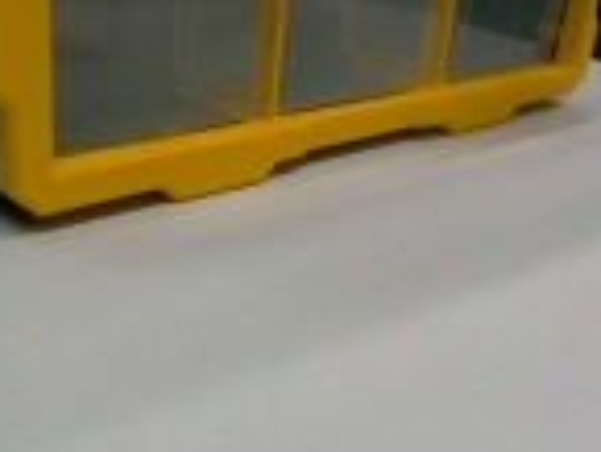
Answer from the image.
Operator: How far from the camera would you say the point at x=300, y=126 is, in m?
Robot: 0.426 metres
Operator: Depth of the point at x=196, y=441 from the viewer, in m?
Robot: 0.236 metres
Operator: What distance separates the point at x=18, y=304 from the point at x=68, y=118, in m?
Robot: 0.090 metres
Operator: Let me know the depth of the point at x=354, y=101. Report lengths in m.
Robot: 0.465 metres
Operator: What's the z-distance of the point at x=68, y=118 from the camera, in m?
Robot: 0.349 metres
Operator: How far apart, point to point, are the point at x=196, y=441 and the point at x=474, y=250, in m?
Robot: 0.172 metres
Operator: how far apart the point at x=300, y=126 and the point at x=354, y=101
Report lengths in m.
Robot: 0.050 metres
